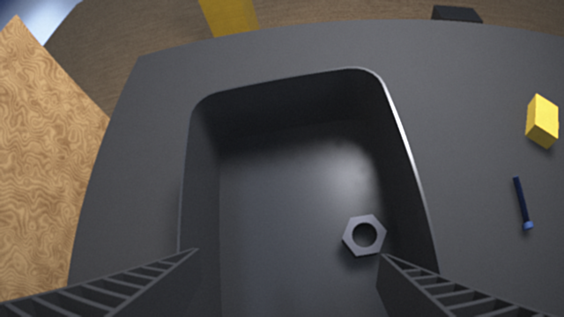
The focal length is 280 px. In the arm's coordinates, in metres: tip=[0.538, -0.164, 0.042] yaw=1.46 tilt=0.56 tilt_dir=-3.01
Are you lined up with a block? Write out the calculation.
Block: pixel (542, 121)
Spot straight below the gripper: (308, 283)
Offset right in the image ≈ 0.277 m
Offset up in the image ≈ 0.138 m
Image right, in the arm's axes = (cos(yaw), sin(yaw)) = (cos(1.46), sin(1.46)) = (0.111, 0.994)
Image up, in the arm's axes = (-sin(yaw), cos(yaw)) = (-0.994, 0.111)
Move = offset right × image right + offset up × image up = 0.277 × (0.111, 0.994) + 0.138 × (-0.994, 0.111) = (-0.106, 0.291) m
Goal = tip + move = (0.538, -0.164) + (-0.106, 0.291) = (0.432, 0.127) m
Length of the move = √((-0.106)² + 0.291²) = 0.310 m
Lined up (within 0.02 m)? 0.310 ≥ 0.02, so no
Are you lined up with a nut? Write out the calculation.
Nut: pixel (368, 224)
Spot straight below the gripper: (308, 283)
Offset right in the image ≈ 0.051 m
Offset up in the image ≈ 0.046 m
Image right, in the arm's axes = (cos(yaw), sin(yaw)) = (cos(1.46), sin(1.46)) = (0.111, 0.994)
Image up, in the arm's axes = (-sin(yaw), cos(yaw)) = (-0.994, 0.111)
Move = offset right × image right + offset up × image up = 0.051 × (0.111, 0.994) + 0.046 × (-0.994, 0.111) = (-0.040, 0.056) m
Goal = tip + move = (0.538, -0.164) + (-0.040, 0.056) = (0.498, -0.108) m
Length of the move = √((-0.040)² + 0.056²) = 0.069 m
Lined up (within 0.02 m)? 0.069 ≥ 0.02, so no
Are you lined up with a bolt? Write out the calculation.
Bolt: pixel (523, 204)
Spot straight below the gripper: (308, 283)
Offset right in the image ≈ 0.218 m
Offset up in the image ≈ 0.051 m
Image right, in the arm's axes = (cos(yaw), sin(yaw)) = (cos(1.46), sin(1.46)) = (0.111, 0.994)
Image up, in the arm's axes = (-sin(yaw), cos(yaw)) = (-0.994, 0.111)
Move = offset right × image right + offset up × image up = 0.218 × (0.111, 0.994) + 0.051 × (-0.994, 0.111) = (-0.026, 0.222) m
Goal = tip + move = (0.538, -0.164) + (-0.026, 0.222) = (0.512, 0.058) m
Length of the move = √((-0.026)² + 0.222²) = 0.224 m
Lined up (within 0.02 m)? 0.224 ≥ 0.02, so no
